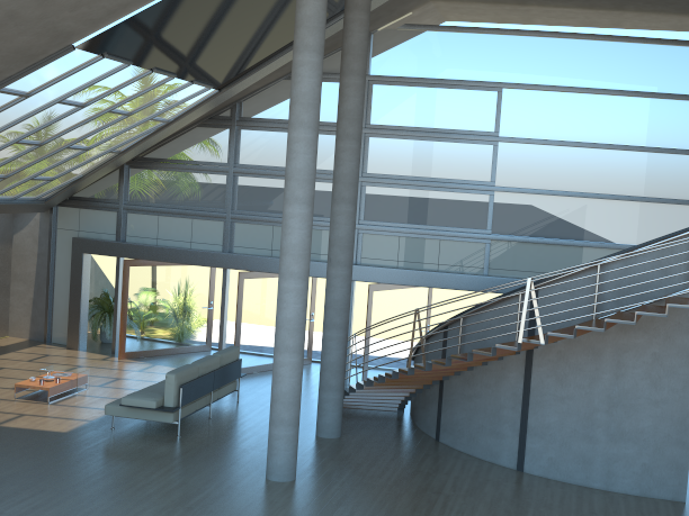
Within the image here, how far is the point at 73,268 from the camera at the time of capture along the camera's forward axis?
67.0 feet

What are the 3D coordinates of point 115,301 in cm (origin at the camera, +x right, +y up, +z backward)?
(-458, -88, -2027)

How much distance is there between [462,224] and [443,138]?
5.23 ft

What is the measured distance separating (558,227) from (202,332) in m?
7.90

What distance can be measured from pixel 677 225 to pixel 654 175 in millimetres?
988

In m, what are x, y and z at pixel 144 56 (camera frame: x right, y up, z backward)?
(-2.81, 2.84, -14.25)

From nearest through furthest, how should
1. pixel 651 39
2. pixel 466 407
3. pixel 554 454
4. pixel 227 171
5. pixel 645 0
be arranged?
pixel 554 454, pixel 466 407, pixel 645 0, pixel 651 39, pixel 227 171

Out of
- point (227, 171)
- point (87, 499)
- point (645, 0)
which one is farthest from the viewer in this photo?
point (227, 171)

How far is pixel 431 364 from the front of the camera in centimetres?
1316

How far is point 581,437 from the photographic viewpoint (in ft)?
42.7

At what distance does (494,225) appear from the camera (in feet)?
59.2

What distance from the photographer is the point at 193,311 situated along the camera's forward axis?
2095 cm

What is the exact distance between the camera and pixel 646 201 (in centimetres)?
1768

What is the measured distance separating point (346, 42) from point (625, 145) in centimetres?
607

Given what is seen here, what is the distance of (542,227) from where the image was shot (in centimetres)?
1793

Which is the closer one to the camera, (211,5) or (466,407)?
(211,5)

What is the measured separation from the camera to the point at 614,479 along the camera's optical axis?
506 inches

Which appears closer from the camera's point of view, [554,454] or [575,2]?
[554,454]

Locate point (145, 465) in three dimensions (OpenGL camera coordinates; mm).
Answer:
(-2518, -2647, -12818)

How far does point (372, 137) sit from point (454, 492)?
26.0 feet

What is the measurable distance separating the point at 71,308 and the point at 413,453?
922cm

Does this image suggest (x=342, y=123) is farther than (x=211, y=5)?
Yes

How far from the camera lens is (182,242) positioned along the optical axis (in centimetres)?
1967
